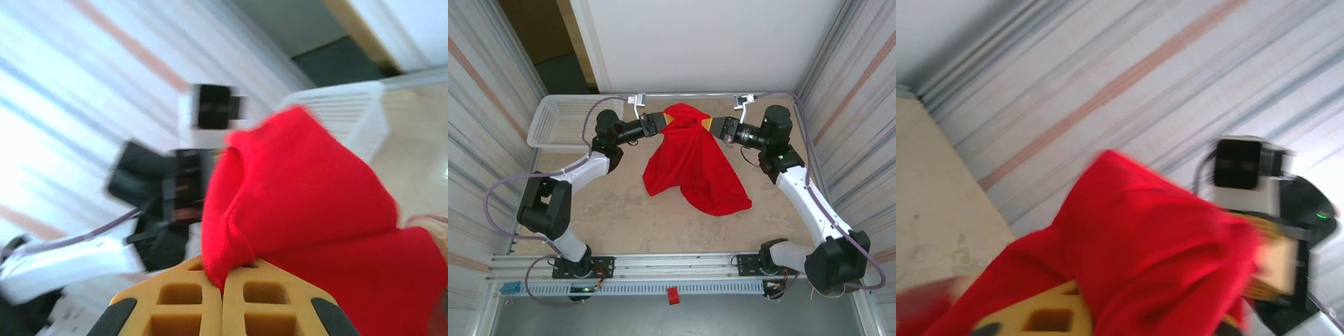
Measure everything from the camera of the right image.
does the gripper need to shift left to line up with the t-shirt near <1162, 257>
No.
